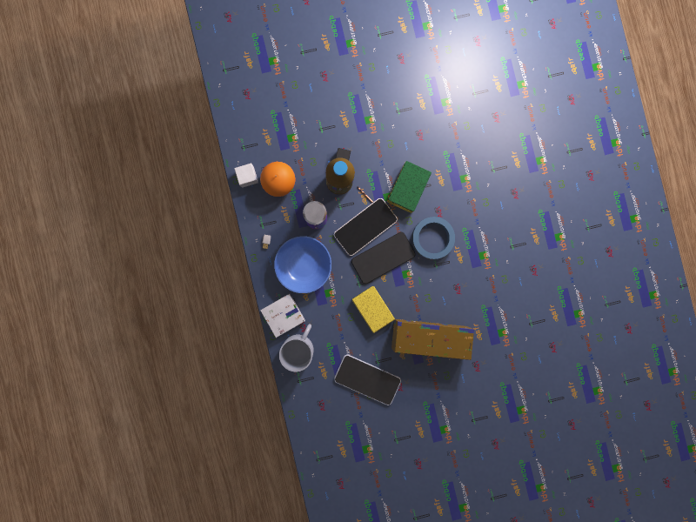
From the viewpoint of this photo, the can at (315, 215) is 1.19 m away.
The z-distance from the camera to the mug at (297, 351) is 1.31 m.
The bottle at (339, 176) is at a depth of 1.18 m.
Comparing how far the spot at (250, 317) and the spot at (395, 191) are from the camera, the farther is the spot at (250, 317).
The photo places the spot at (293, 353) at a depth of 1.31 m.
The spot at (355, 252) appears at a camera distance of 1.32 m.
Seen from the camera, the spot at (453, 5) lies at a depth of 1.35 m.
